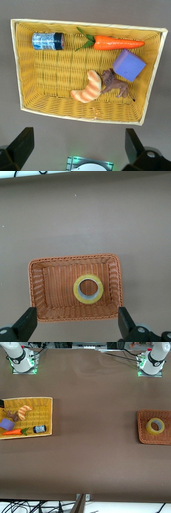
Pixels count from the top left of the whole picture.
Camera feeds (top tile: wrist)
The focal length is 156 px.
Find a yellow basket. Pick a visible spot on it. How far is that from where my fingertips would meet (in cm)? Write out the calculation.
Where the fingertips would meet: at (81, 131), depth ≈ 16.4 cm
Yellow basket: at (18, 66), depth ≈ 43.6 cm
Forward = object depth - fingertip depth = 43.6 - 16.4 = 27.2 cm
Right of the fingertips ≈ -19.5 cm
Down from the fingertips ≈ -8.4 cm
Straight-line distance = √(forward² + right² + down²) = √(27.2² + (-19.5)² + (-8.4)²) = 34.5 cm
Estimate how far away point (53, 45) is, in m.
0.415
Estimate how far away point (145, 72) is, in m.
0.447
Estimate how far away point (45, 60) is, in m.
0.485
